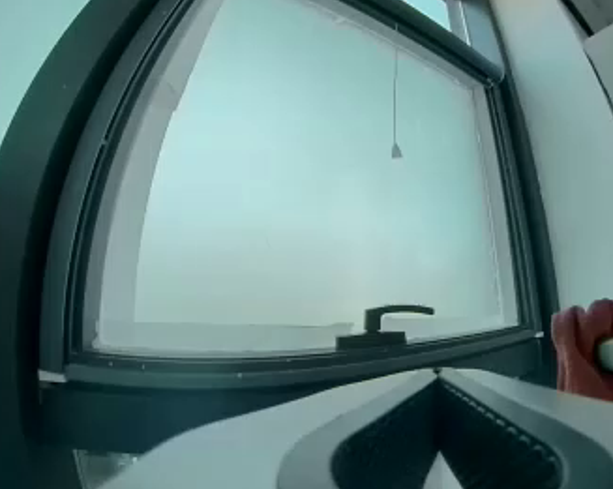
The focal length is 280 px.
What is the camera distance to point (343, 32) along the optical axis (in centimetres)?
58.8

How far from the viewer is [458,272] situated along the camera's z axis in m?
0.545

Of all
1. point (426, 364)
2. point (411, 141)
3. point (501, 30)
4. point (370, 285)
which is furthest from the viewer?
point (501, 30)

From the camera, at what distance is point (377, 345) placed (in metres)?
0.419

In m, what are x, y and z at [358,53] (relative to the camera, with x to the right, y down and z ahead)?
(0.090, -0.446, 0.588)

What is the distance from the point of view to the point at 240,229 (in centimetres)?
44.8

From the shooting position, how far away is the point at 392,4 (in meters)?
0.526

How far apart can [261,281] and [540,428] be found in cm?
41.1

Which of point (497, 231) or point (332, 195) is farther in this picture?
point (497, 231)

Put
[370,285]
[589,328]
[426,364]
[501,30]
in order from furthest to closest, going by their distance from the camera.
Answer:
[501,30] > [370,285] > [426,364] > [589,328]

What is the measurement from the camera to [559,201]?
484 millimetres

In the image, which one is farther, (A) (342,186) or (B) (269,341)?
(A) (342,186)

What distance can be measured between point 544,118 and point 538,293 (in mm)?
482

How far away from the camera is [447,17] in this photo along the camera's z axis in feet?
2.638

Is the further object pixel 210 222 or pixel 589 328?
pixel 210 222

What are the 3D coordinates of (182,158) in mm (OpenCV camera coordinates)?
(-191, -125, 443)

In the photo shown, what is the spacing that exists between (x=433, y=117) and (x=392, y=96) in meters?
0.125

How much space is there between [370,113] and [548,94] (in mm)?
517

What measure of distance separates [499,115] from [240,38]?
0.661 meters

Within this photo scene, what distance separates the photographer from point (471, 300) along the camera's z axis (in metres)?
0.538

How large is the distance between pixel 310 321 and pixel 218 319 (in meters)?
0.132

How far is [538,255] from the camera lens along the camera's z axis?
0.505m

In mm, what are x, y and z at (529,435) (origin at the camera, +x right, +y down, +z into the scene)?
(49, 50, 47)
